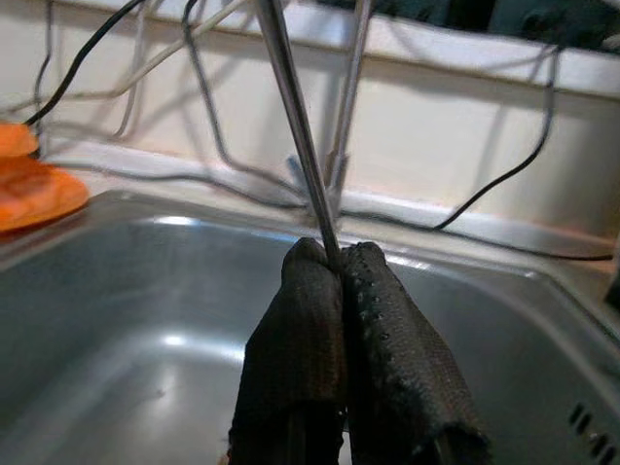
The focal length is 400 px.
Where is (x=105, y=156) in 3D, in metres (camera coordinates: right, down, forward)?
(-0.276, -0.103, 0.518)

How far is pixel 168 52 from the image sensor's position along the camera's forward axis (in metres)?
0.41

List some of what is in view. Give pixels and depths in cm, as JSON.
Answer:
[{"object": "thin metal rod-like utensil", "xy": [291, 117], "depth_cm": 6.9}]

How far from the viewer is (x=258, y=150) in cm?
50.4

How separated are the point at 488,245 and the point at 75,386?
0.49m

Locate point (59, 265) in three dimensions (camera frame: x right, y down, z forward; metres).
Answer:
(-0.228, 0.030, 0.350)

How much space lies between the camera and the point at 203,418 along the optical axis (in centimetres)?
40.6

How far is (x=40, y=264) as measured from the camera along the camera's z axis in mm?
330

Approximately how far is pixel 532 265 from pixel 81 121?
1.989 feet

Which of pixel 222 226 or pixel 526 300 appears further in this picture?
pixel 222 226

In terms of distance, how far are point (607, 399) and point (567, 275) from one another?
8.19 inches

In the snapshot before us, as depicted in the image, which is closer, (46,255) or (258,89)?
(46,255)

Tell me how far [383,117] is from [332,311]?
0.43m

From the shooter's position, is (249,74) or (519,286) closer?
(519,286)

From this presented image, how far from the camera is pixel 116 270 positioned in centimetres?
40.4

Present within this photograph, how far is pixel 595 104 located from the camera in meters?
0.42

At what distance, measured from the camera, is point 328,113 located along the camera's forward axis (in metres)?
0.47

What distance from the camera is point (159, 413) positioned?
15.95 inches
